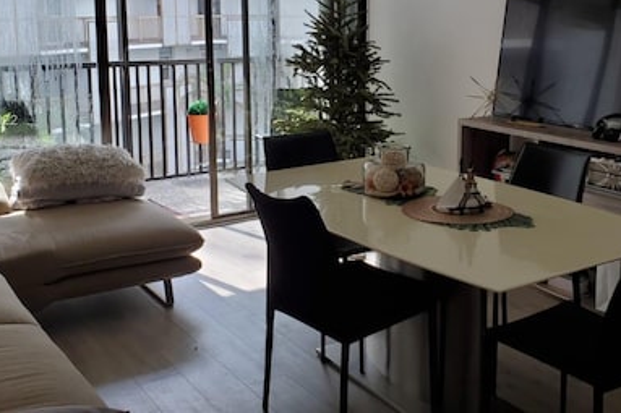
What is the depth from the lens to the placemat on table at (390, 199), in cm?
293.9
